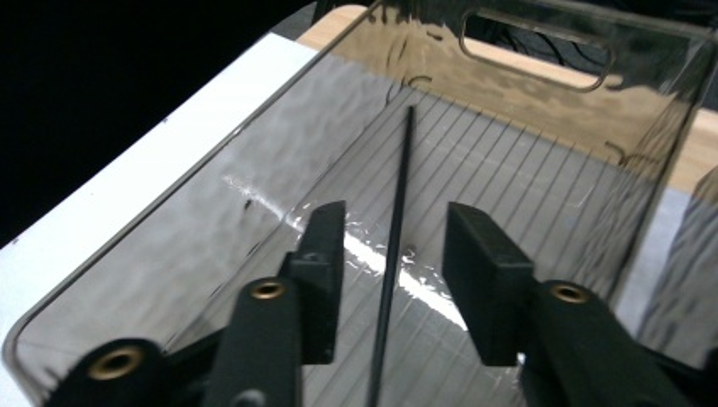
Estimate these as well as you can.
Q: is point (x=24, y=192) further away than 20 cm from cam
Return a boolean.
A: True
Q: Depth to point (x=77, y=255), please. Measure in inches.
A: That's 9.0 in.
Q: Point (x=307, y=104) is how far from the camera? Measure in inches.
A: That's 7.7 in.
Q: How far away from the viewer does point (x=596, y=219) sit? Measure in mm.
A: Its depth is about 195 mm.
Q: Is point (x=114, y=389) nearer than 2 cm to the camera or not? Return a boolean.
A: False
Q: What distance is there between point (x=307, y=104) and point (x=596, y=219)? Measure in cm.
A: About 16.6 cm apart.
